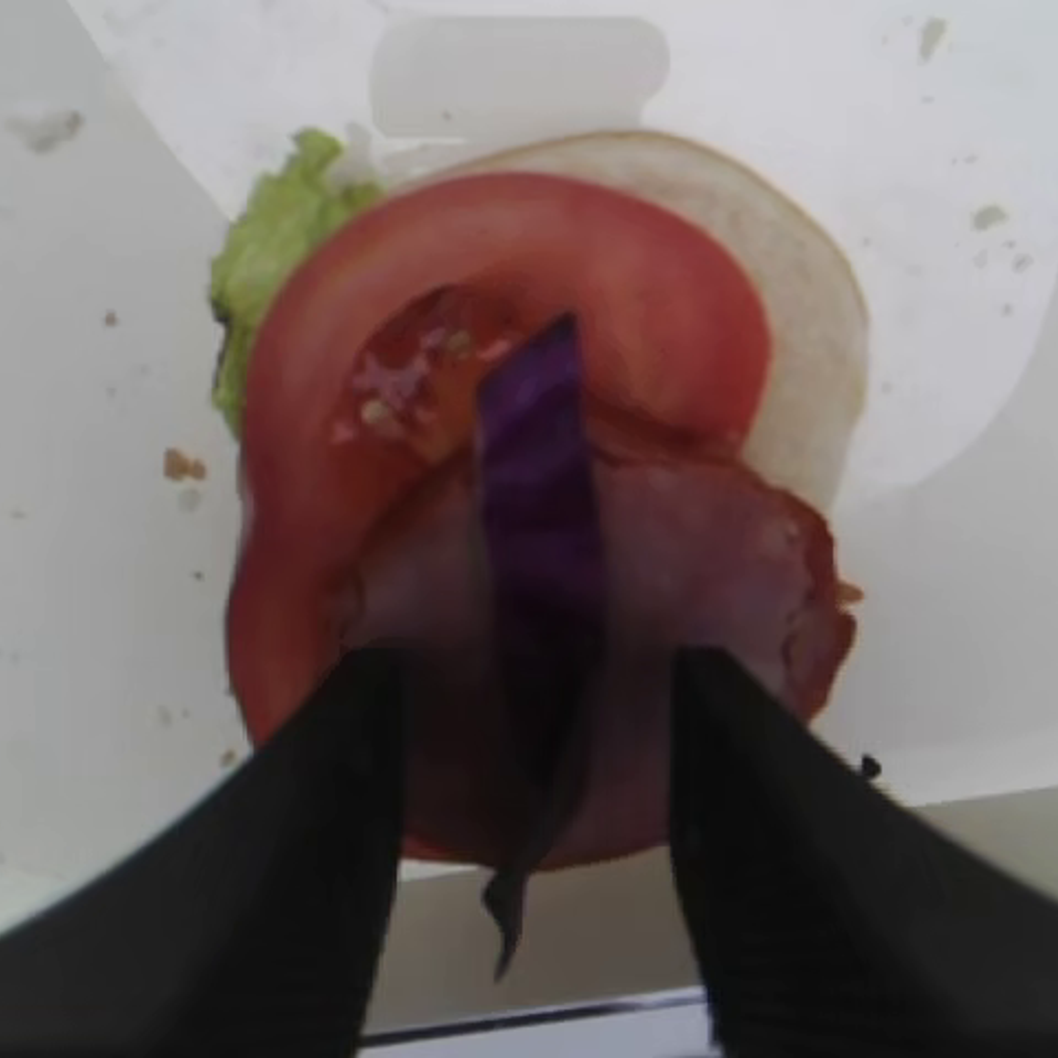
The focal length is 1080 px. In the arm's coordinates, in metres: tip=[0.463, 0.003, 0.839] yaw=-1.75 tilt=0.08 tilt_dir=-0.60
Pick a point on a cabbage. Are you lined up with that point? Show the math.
Cabbage: pixel (534, 554)
Where the gripper would land: (538, 702)
Gap right in the picture ≈ 0.000 m
Gap up in the picture ≈ 0.019 m
Picture right, in the arm's axes = (cos(yaw), sin(yaw)) = (cos(-1.75), sin(-1.75)) = (-0.178, -0.984)
Picture up, in the arm's axes = (-sin(yaw), cos(yaw)) = (0.984, -0.178)
Move = gap right × picture right + gap up × picture up = 0.000 × (-0.178, -0.984) + 0.019 × (0.984, -0.178) = (0.019, -0.003) m
Target = tip + move = (0.463, 0.003) + (0.019, -0.003) = (0.482, 0.000) m
Distance to move = √(0.019² + (-0.003)²) = 0.019 m
Lined up (within 0.02 m)? 0.019 < 0.02, so yes
